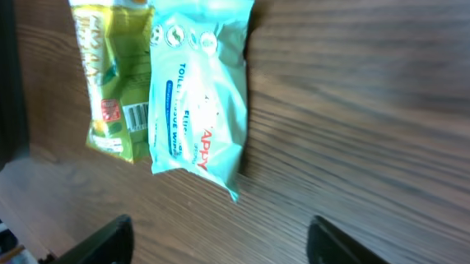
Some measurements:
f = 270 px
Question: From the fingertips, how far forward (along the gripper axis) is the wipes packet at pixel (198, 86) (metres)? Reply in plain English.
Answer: Ignoring sideways offset, the wipes packet at pixel (198, 86) is ahead of the fingertips along the tool axis by 0.082m.

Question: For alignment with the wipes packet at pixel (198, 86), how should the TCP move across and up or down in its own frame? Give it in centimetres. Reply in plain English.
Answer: In the gripper's frame, pointing the fingers straight at the wipes packet at pixel (198, 86) calls for a shift of 1.2cm left and 3.0cm up.

